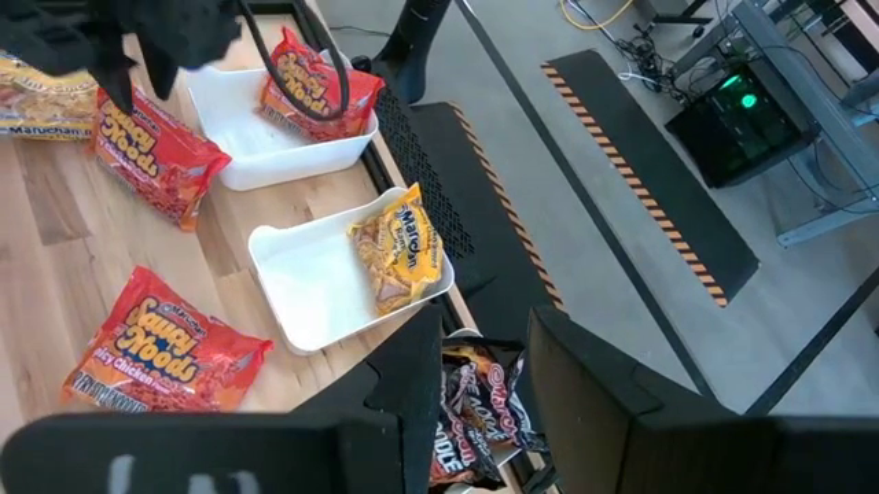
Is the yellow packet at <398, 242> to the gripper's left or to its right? I'd say left.
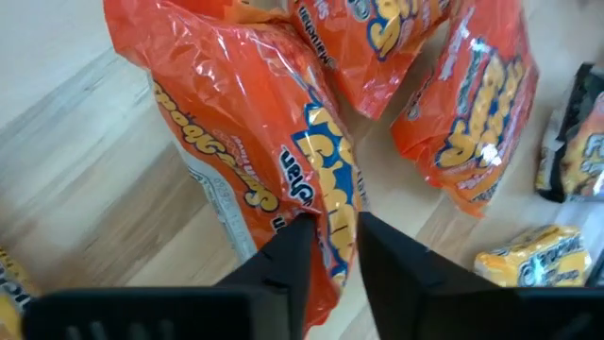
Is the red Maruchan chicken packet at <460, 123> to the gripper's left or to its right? I'd say right.
